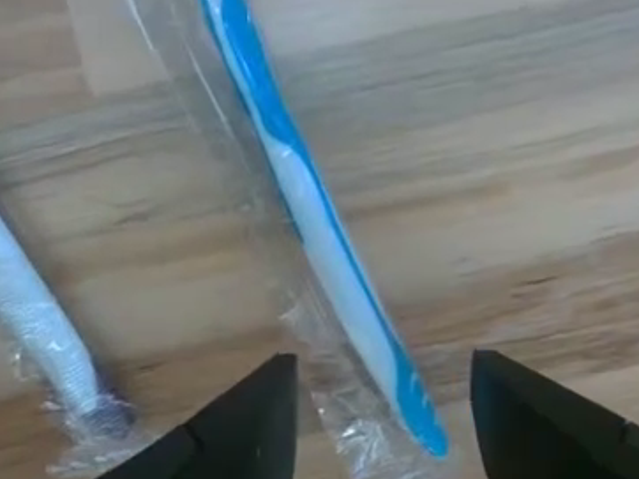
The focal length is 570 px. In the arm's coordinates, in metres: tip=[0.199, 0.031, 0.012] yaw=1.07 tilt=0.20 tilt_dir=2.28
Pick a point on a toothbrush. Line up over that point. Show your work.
Toothbrush: at (338, 267)
Spot straight below the gripper: (376, 343)
Error right in the image: about -0.009 m
Error up in the image: about 0.018 m
Image right, in the arm's axes = (cos(yaw), sin(yaw)) = (cos(1.07), sin(1.07)) = (0.480, 0.877)
Image up, in the arm's axes = (-sin(yaw), cos(yaw)) = (-0.877, 0.480)
Move = error right * image right + error up * image up = -0.009 * (0.480, 0.877) + 0.018 * (-0.877, 0.480) = (-0.020, 0.001) m
Goal = tip + move = (0.199, 0.031) + (-0.020, 0.001) = (0.179, 0.032) m
Distance to move = sqrt((-0.020)^2 + 0.001^2) = 0.02002 m
Already lined up (within 0.02 m)? 0.02002 >= 0.02, so no
